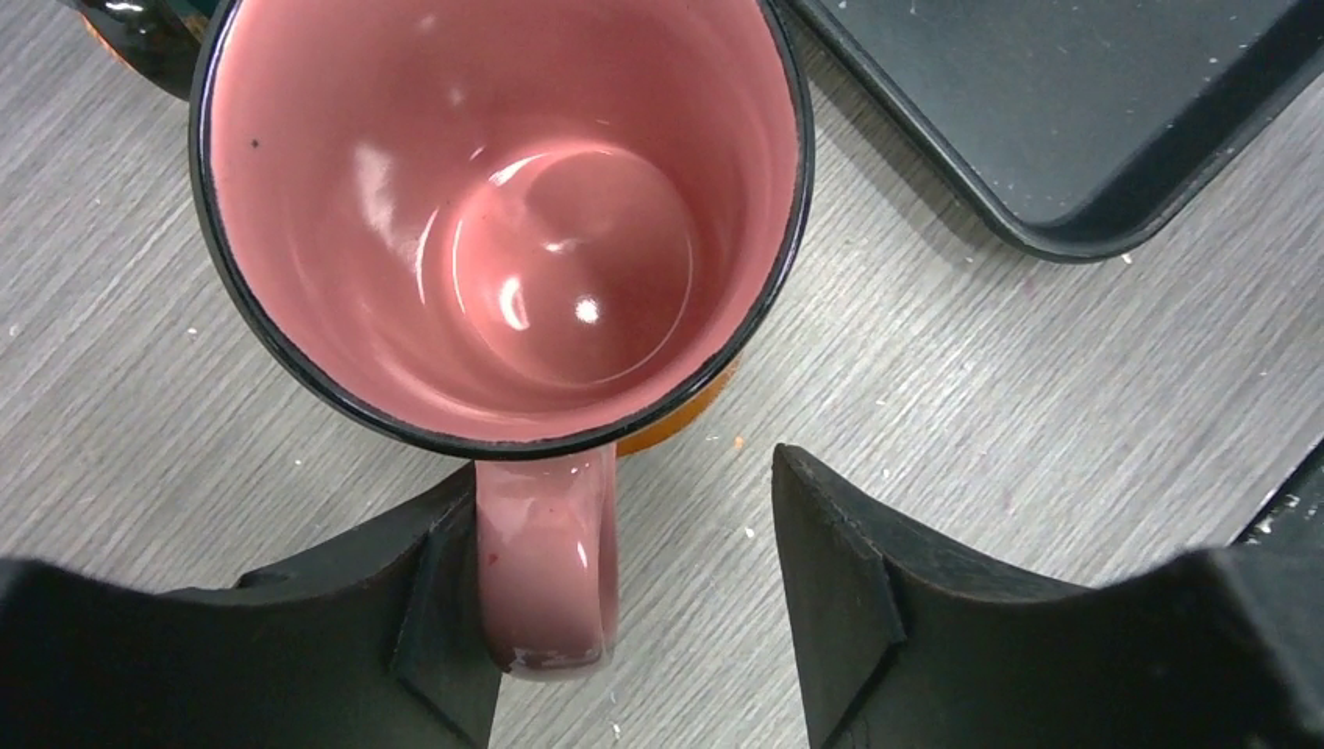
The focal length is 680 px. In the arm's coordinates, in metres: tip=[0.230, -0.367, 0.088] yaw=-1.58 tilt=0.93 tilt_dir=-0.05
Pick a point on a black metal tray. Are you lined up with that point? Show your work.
Black metal tray: pixel (1078, 105)
Spot straight below the gripper: (641, 447)
Offset right in the picture ≈ 0.149 m
Offset up in the picture ≈ 0.115 m
Picture right, in the arm's axes = (cos(yaw), sin(yaw)) = (cos(-1.58), sin(-1.58)) = (-0.009, -1.000)
Picture up, in the arm's axes = (-sin(yaw), cos(yaw)) = (1.000, -0.009)
Move = offset right × picture right + offset up × picture up = 0.149 × (-0.009, -1.000) + 0.115 × (1.000, -0.009) = (0.114, -0.150) m
Target = tip + move = (0.230, -0.367) + (0.114, -0.150) = (0.344, -0.517) m
Length of the move = √(0.114² + (-0.150)²) = 0.188 m
Lined up (within 0.02 m)? 0.188 ≥ 0.02, so no
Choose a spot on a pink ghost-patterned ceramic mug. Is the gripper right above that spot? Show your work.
Pink ghost-patterned ceramic mug: pixel (503, 172)
Spot straight below the gripper: (641, 447)
Offset right in the picture ≈ -0.031 m
Offset up in the picture ≈ 0.060 m
Picture right, in the arm's axes = (cos(yaw), sin(yaw)) = (cos(-1.58), sin(-1.58)) = (-0.009, -1.000)
Picture up, in the arm's axes = (-sin(yaw), cos(yaw)) = (1.000, -0.009)
Move = offset right × picture right + offset up × picture up = -0.031 × (-0.009, -1.000) + 0.060 × (1.000, -0.009) = (0.060, 0.030) m
Target = tip + move = (0.230, -0.367) + (0.060, 0.030) = (0.290, -0.337) m
Length of the move = √(0.060² + 0.030²) = 0.067 m
Lined up (within 0.02 m)? 0.067 ≥ 0.02, so no
